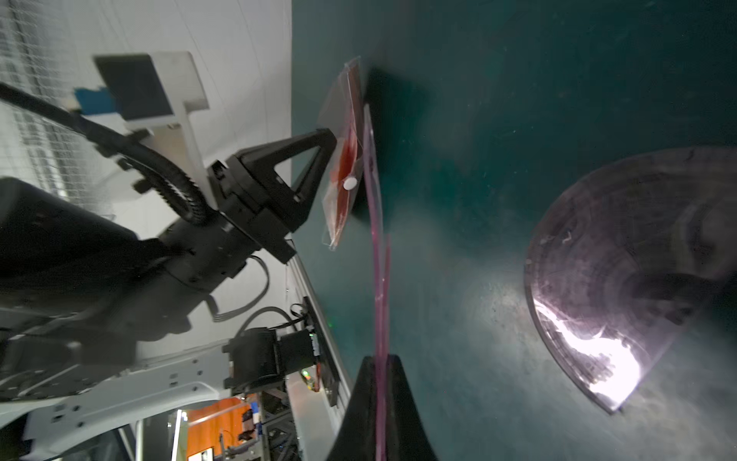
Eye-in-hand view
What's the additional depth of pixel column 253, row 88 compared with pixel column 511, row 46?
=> 15.2 in
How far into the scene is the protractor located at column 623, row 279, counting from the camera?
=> 3.9 in
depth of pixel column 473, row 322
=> 6.5 in
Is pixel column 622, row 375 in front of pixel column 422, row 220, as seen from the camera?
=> Yep
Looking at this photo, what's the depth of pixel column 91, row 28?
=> 15.7 in
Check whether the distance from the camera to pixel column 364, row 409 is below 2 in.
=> Nope
